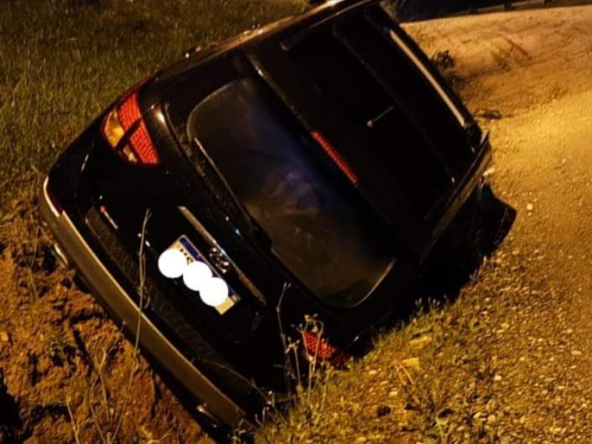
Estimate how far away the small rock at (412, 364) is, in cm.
426.6
